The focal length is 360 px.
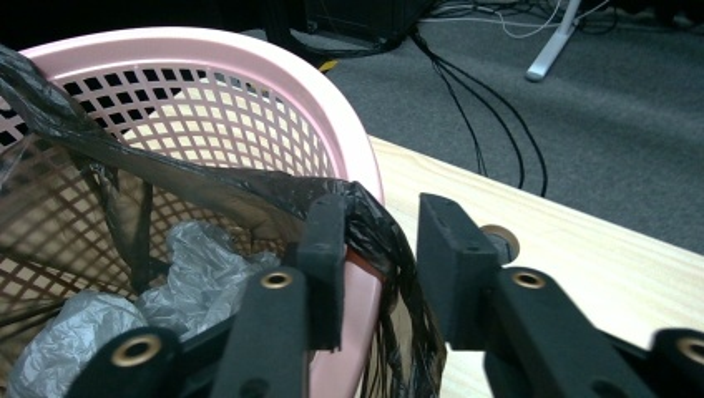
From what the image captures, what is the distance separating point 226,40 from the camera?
0.623 feet

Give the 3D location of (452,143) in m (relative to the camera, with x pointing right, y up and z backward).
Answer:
(0.380, 0.207, -1.356)

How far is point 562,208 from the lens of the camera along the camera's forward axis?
1.365 ft

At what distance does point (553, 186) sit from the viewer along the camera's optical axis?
3.948ft

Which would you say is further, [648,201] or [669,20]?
[669,20]

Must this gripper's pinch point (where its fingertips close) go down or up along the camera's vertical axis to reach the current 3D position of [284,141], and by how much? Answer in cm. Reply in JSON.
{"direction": "up", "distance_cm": 3.9}

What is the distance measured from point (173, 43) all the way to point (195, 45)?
1.4cm

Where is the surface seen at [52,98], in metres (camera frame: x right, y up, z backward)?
(-0.162, 0.054, -0.194)

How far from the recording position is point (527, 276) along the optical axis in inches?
2.75

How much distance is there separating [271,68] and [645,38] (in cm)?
212.2

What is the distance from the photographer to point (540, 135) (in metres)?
1.34

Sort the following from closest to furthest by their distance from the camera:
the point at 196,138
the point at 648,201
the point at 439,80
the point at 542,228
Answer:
1. the point at 196,138
2. the point at 542,228
3. the point at 648,201
4. the point at 439,80

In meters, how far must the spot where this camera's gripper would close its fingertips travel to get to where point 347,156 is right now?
0.02

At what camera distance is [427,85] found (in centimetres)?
156.8

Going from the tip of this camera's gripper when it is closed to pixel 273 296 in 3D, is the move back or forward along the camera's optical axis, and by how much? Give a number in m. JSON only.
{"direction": "back", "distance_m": 0.048}

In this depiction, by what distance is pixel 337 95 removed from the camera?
154mm

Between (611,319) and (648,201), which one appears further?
(648,201)

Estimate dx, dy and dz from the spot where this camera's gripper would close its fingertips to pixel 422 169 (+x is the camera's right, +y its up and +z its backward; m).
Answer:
(0.083, 0.043, -0.354)

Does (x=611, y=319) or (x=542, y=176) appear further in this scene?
(x=542, y=176)

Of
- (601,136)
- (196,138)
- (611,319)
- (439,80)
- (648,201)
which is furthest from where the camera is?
(439,80)

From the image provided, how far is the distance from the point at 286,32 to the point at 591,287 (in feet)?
5.29

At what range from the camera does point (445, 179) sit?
17.88 inches

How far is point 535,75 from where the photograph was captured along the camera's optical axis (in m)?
1.51

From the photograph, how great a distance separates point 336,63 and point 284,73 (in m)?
1.66

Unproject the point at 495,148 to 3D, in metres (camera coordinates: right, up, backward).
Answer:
(0.530, 0.184, -1.324)

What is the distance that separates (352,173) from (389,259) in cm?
3.0

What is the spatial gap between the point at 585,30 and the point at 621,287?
6.030ft
